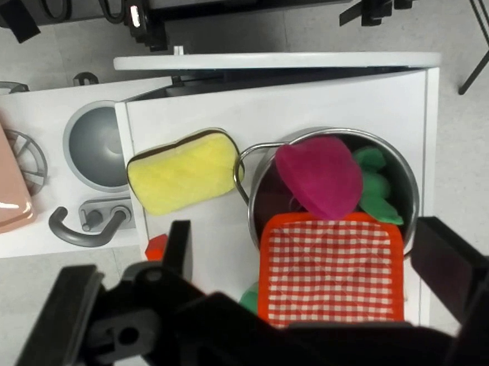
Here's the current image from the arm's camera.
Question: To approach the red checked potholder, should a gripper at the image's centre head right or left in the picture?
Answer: right

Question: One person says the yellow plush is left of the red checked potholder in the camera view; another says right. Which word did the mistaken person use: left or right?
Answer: right

